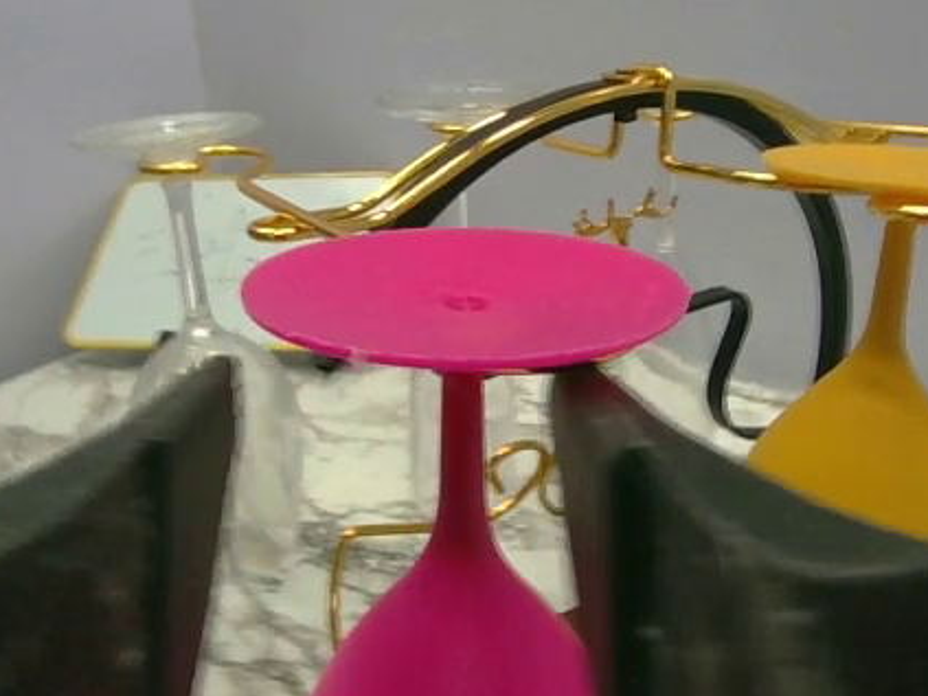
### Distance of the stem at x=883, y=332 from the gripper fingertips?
About 16.1 centimeters.

